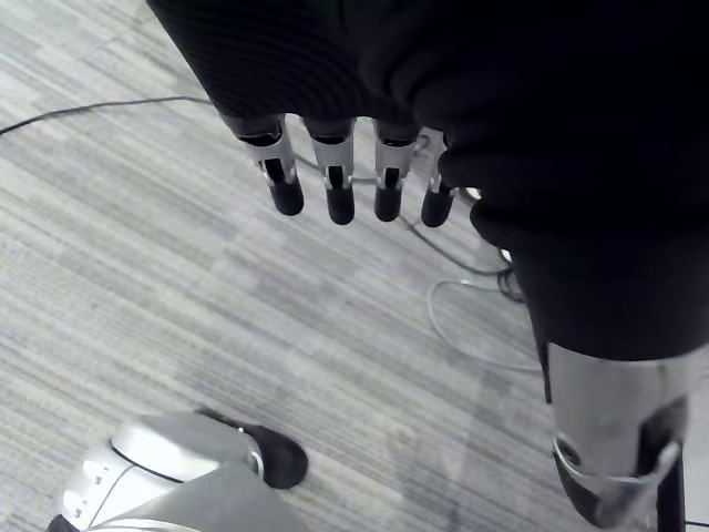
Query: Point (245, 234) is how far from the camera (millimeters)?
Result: 644 mm
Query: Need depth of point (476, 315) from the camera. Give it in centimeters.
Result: 73.5 cm
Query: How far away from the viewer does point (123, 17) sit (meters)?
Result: 0.749 m
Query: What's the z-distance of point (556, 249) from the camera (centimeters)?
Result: 7.9 cm
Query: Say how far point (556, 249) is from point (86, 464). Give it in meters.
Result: 0.337 m
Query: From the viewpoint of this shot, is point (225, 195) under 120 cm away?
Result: Yes
